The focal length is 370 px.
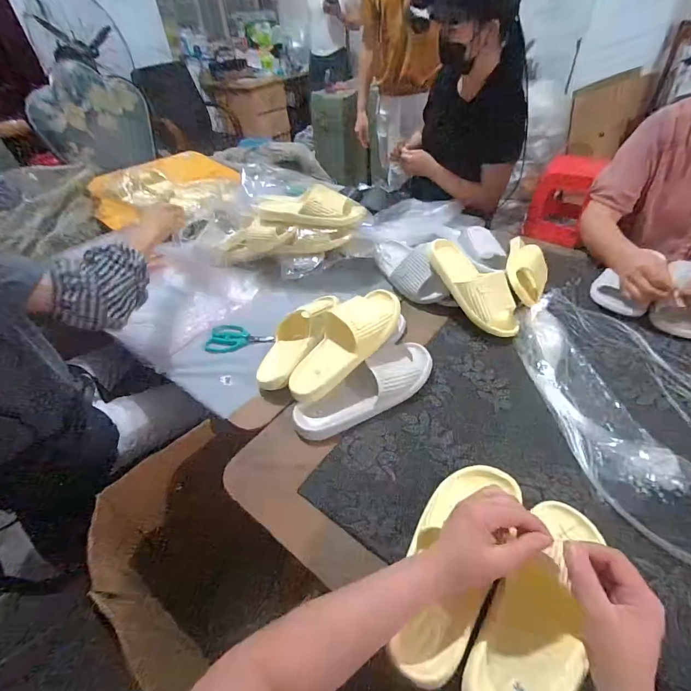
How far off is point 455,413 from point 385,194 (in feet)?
2.699

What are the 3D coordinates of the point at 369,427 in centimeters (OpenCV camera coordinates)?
(3.9, 13.4, 61.1)

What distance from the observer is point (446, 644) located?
15.48 inches

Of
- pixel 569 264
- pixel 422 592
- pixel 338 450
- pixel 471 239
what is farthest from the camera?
pixel 569 264

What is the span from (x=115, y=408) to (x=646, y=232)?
4.434ft

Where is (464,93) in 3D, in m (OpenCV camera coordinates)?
(0.338, -0.712, 1.056)

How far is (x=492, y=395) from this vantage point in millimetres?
648

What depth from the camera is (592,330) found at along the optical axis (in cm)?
73.6

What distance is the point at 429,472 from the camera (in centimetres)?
54.7

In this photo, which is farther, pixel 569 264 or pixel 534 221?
pixel 534 221

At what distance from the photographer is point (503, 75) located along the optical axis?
1044mm

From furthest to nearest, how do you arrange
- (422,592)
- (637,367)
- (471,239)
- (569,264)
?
(569,264) > (471,239) > (637,367) > (422,592)

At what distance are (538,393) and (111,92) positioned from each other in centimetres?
184.8

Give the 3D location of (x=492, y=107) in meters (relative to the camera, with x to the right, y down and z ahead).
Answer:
(0.432, -0.698, 1.095)

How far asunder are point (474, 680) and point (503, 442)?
0.995 feet

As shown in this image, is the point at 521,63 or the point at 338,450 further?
the point at 521,63

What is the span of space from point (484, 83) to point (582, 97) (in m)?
1.663

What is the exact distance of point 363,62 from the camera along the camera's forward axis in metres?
1.642

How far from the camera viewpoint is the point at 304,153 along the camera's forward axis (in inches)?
74.10

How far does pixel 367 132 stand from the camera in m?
1.843

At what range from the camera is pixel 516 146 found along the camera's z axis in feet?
3.683

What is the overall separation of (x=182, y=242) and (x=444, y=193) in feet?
2.612
